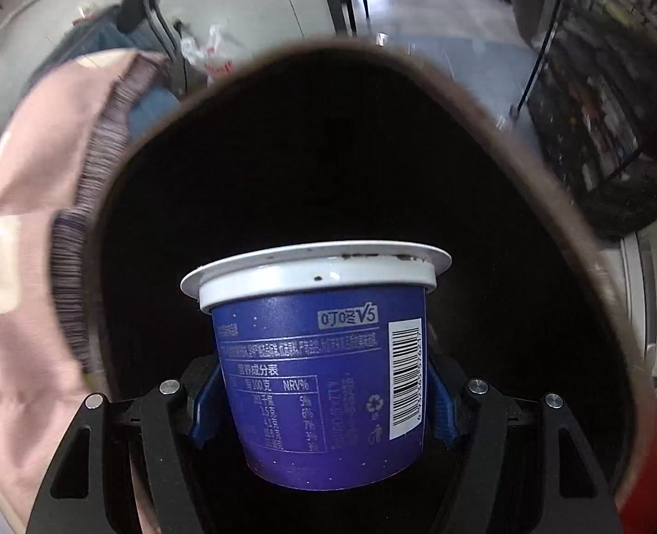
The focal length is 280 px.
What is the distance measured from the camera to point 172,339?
16.4cm

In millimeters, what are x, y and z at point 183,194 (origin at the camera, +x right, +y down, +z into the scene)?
(-103, -51, 177)

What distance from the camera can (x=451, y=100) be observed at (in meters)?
0.100

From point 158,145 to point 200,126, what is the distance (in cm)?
2.9

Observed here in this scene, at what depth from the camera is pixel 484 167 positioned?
10.3 cm

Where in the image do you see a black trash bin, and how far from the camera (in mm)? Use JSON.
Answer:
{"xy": [485, 193], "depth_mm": 111}

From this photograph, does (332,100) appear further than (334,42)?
Yes

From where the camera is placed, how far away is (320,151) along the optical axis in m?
0.200

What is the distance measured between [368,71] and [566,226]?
0.125 metres

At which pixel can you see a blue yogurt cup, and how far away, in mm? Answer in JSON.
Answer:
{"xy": [325, 377], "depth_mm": 54}

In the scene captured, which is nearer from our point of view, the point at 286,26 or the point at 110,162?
the point at 110,162

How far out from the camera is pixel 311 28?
85.5 cm

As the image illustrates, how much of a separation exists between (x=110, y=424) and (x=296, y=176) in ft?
0.680

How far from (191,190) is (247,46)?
121.7 cm

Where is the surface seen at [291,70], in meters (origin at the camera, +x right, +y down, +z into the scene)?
(-0.022, -0.114, 0.135)

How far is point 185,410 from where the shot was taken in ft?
0.221

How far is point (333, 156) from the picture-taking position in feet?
0.683

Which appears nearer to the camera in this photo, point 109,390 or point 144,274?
point 109,390

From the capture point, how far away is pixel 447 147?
12.1 centimetres
